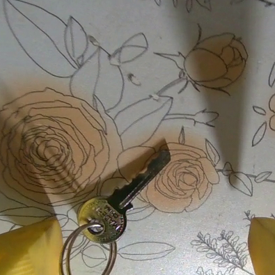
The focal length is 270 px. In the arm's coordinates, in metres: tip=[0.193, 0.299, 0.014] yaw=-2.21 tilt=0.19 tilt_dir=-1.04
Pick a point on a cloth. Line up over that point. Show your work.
Cloth: at (262, 46)
Spot straight below the gripper: (155, 227)
Gap right in the picture ≈ 0.033 m
Gap up in the picture ≈ 0.061 m
Picture right, in the arm's axes = (cos(yaw), sin(yaw)) = (cos(-2.21), sin(-2.21)) = (-0.597, -0.803)
Picture up, in the arm's axes = (-sin(yaw), cos(yaw)) = (0.803, -0.597)
Move = gap right · picture right + gap up · picture up = 0.033 · (-0.597, -0.803) + 0.061 · (0.803, -0.597) = (0.029, -0.063) m
Target = tip + move = (0.193, 0.299) + (0.029, -0.063) = (0.222, 0.236) m
Distance to move = √(0.029² + (-0.063)²) = 0.069 m
Lined up already (within 0.02 m)? 0.069 ≥ 0.02, so no
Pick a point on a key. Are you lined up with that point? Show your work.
Key: at (129, 191)
Spot straight below the gripper: (155, 227)
Gap right in the picture ≈ -0.009 m
Gap up in the picture ≈ 0.017 m
Picture right, in the arm's axes = (cos(yaw), sin(yaw)) = (cos(-2.21), sin(-2.21)) = (-0.597, -0.803)
Picture up, in the arm's axes = (-sin(yaw), cos(yaw)) = (0.803, -0.597)
Move = gap right · picture right + gap up · picture up = -0.009 · (-0.597, -0.803) + 0.017 · (0.803, -0.597) = (0.019, -0.003) m
Target = tip + move = (0.193, 0.299) + (0.019, -0.003) = (0.212, 0.296) m
Distance to move = √(0.019² + (-0.003)²) = 0.019 m
Lined up (within 0.02 m)? 0.019 < 0.02, so yes
